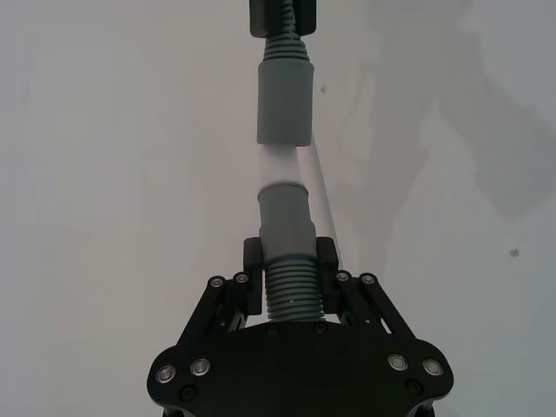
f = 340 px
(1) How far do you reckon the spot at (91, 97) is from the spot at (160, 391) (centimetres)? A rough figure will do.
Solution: 39 centimeters.
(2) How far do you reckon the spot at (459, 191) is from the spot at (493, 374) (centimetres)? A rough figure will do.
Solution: 14 centimeters.
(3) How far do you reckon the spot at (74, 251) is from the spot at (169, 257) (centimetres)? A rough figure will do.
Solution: 11 centimeters.
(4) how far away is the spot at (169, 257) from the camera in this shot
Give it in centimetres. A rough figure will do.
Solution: 34 centimeters.
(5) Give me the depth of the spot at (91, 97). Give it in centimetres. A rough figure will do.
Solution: 39 centimeters.
